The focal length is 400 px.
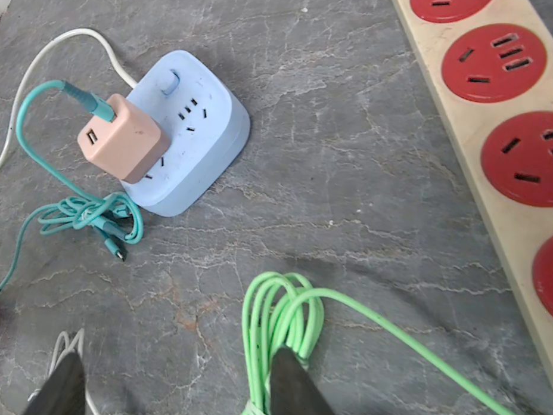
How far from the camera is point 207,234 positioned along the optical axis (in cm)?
27.1

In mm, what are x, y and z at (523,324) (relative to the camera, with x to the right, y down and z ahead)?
(94, 42, 203)

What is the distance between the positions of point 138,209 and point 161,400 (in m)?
0.12

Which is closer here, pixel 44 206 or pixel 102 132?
pixel 102 132

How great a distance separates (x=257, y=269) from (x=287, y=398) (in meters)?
0.16

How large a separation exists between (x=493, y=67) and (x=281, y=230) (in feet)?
0.41

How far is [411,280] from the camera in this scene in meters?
0.22

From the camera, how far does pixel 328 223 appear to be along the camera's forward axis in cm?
24.3

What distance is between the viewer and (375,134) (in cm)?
24.6

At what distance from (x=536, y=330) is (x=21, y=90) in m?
0.49

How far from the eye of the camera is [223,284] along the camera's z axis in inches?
10.10

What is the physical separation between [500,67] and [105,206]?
9.18 inches

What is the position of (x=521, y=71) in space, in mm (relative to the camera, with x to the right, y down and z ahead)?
(99, -55, 198)

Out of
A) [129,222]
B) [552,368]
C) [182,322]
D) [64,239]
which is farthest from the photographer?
[64,239]

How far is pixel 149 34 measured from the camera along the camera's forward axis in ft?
1.17

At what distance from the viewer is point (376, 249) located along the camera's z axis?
9.04 inches

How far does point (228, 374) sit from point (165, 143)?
13.3 cm

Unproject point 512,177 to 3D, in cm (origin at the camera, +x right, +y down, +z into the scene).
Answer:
(8.9, -1.3, 18.9)

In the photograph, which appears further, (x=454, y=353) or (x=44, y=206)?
(x=44, y=206)

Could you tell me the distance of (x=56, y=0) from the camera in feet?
1.51

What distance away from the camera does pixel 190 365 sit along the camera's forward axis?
0.25m

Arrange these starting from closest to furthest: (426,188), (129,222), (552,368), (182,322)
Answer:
(552,368), (426,188), (182,322), (129,222)

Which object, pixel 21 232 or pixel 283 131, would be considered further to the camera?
pixel 21 232
